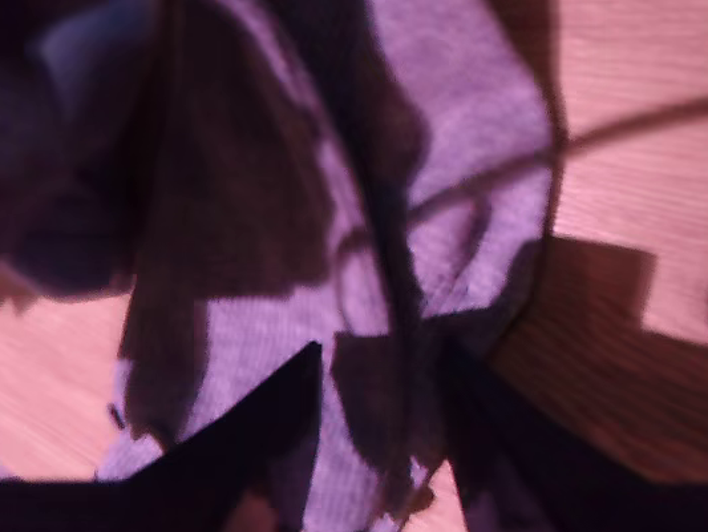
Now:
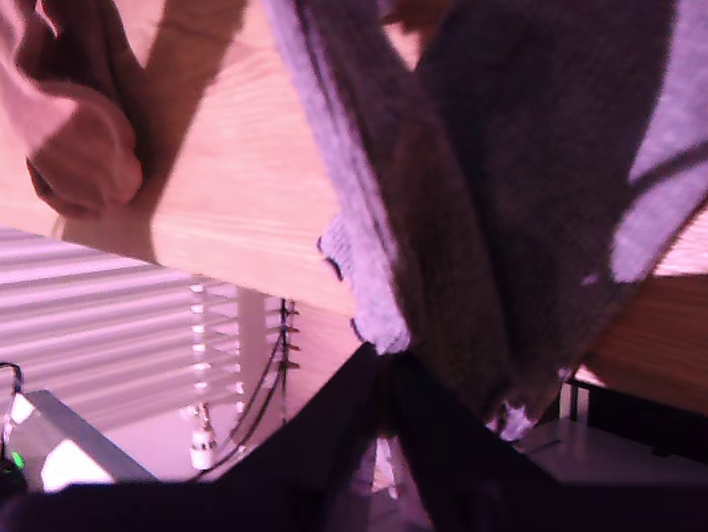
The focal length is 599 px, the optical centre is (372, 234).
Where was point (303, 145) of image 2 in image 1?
[42, 339]
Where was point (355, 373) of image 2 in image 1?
on the gripper
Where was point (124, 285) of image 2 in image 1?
out of view
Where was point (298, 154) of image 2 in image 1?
[36, 346]
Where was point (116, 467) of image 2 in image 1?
out of view
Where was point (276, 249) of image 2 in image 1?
[9, 425]
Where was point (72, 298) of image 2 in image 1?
out of view
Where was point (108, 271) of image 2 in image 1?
out of view
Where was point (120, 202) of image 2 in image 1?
out of view
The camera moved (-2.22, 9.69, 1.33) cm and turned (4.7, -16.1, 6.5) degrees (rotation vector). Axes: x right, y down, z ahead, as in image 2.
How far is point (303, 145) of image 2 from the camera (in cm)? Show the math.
In image 1: (42, 339)
Lens distortion: small
Without the rotation = (42, 339) rotated by (-4.7, 16.1, -6.5) degrees = (247, 402)
Disparity in y = 402 - 145 = 257 px
Pixels from centre = 402 - 234 = 168 px
Depth = (focal length × move down - pixels from centre × move ahead) / disparity = (599 × 9.69 - 168 × 1.33) / 257 = (5804.31 - 223.44) / 257 = 5580.87 / 257 = 21.7 cm
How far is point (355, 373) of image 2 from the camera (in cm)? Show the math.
In image 1: it moves with the camera, so can't triangulate
Estimated depth ≈ 11.2 cm
